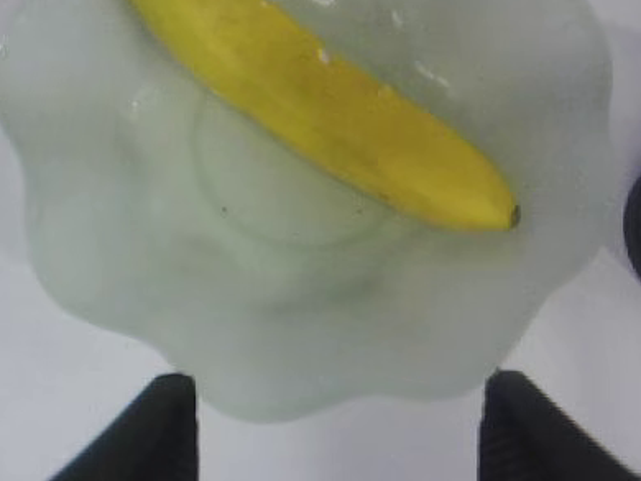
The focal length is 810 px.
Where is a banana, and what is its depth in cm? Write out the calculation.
Position in the image: (295, 81)
Edges: (238, 109), (309, 30)
Span in pixels = sqrt((309 - 238)**2 + (109 - 30)**2) = 106 px
Real span ~ 4.1 cm
Distance from the camera = focal length * real span / span in pixels = 810 * 4.1 / 106 = 31.3 cm
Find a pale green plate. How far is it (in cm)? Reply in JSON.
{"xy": [130, 263], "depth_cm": 30.4}
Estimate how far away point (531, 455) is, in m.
0.09
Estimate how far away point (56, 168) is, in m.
0.28
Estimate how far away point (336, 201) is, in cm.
32.6
